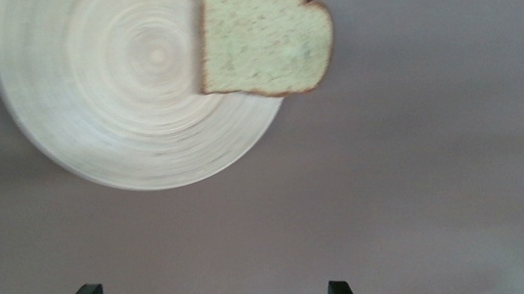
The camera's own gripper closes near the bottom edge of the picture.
What movement along the gripper's own three axes takes its tips to the plate at (x=94, y=42), in metres?
left 0.147 m, then up 0.152 m, then forward 0.251 m
What is the remaining forward travel for the fingers to reach the bread at (x=268, y=42), in metres?
0.259 m
How far apart sideways are the gripper tips and the bread at (x=268, y=42), and in what direction, in metres?
right 0.039 m
